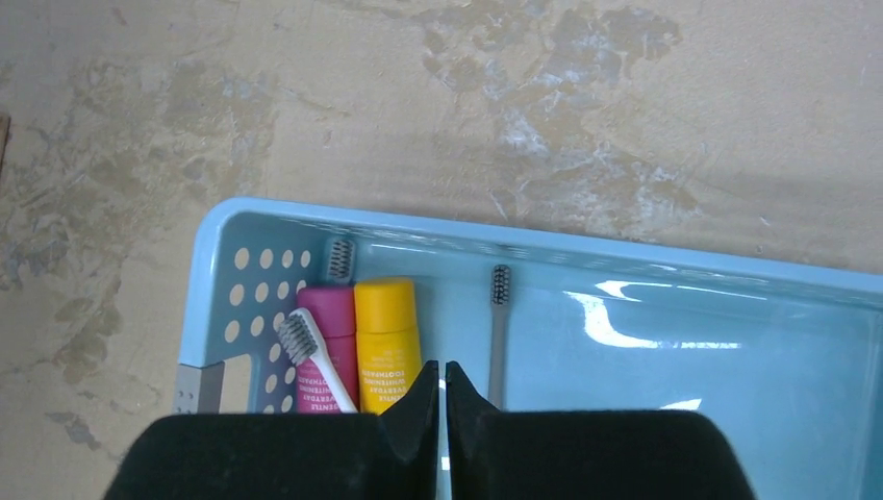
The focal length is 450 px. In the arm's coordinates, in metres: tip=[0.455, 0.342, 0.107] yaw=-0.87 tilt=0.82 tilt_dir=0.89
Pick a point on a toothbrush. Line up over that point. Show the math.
Toothbrush: pixel (302, 341)
Where the gripper would land: (476, 336)
Offset right in the picture: about -0.072 m
Offset up in the picture: about 0.001 m
Picture right, in the arm's axes = (cos(yaw), sin(yaw)) = (cos(-0.87), sin(-0.87)) = (0.645, -0.764)
Picture up, in the arm's axes = (-sin(yaw), cos(yaw)) = (0.764, 0.645)
Move = offset right * picture right + offset up * picture up = -0.072 * (0.645, -0.764) + 0.001 * (0.764, 0.645) = (-0.046, 0.056) m
Goal = tip + move = (0.455, 0.342) + (-0.046, 0.056) = (0.409, 0.398) m
Distance to move = sqrt((-0.046)^2 + 0.056^2) = 0.072 m
Lined up to begin with (within 0.02 m)? 0.072 >= 0.02, so no
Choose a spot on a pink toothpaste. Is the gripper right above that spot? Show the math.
Pink toothpaste: pixel (326, 301)
Where the gripper would land: (476, 336)
Offset right in the picture: about -0.067 m
Offset up in the picture: about 0.018 m
Picture right, in the arm's axes = (cos(yaw), sin(yaw)) = (cos(-0.87), sin(-0.87)) = (0.645, -0.764)
Picture up, in the arm's axes = (-sin(yaw), cos(yaw)) = (0.764, 0.645)
Move = offset right * picture right + offset up * picture up = -0.067 * (0.645, -0.764) + 0.018 * (0.764, 0.645) = (-0.029, 0.063) m
Goal = tip + move = (0.455, 0.342) + (-0.029, 0.063) = (0.426, 0.405) m
Distance to move = sqrt((-0.029)^2 + 0.063^2) = 0.069 m
Lined up (within 0.02 m)? 0.069 >= 0.02, so no
